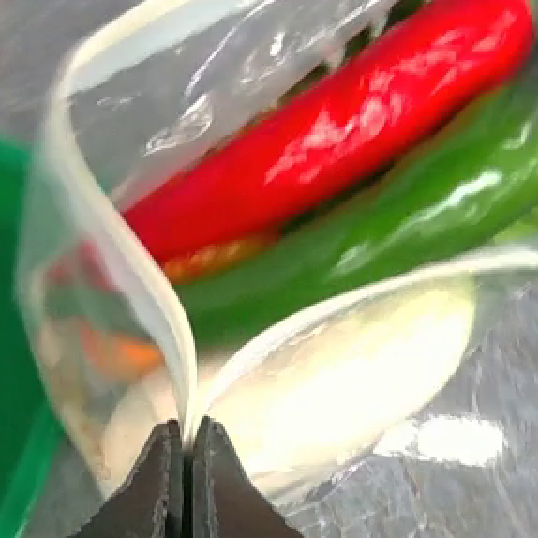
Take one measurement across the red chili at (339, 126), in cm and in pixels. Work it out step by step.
True size: about 2.8 cm
Endpoints: (312, 87), (371, 173)
Size in the image = sqrt((371 - 312)^2 + (173 - 87)^2) = 104 px
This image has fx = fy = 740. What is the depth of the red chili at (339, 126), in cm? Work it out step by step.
Distance from the camera = focal length * true size / size in the image = 740 * 2.8 / 104 = 19.9 cm
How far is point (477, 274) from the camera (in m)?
0.20
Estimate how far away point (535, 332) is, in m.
0.41
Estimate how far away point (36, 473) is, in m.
0.29
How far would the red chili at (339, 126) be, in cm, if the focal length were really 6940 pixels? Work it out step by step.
Distance from the camera = focal length * true size / size in the image = 6940 * 2.8 / 104 = 186.8 cm
